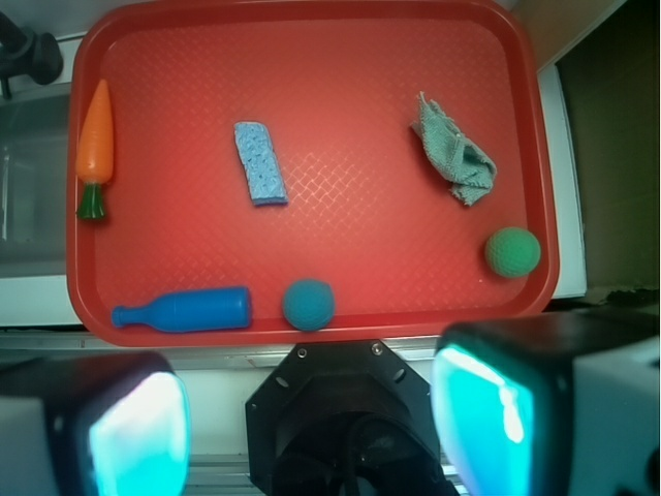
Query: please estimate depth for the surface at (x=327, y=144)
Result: 289 millimeters, roughly.
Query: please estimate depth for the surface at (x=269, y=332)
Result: 263 millimeters, roughly.
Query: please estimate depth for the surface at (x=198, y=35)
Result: 292 millimeters, roughly.
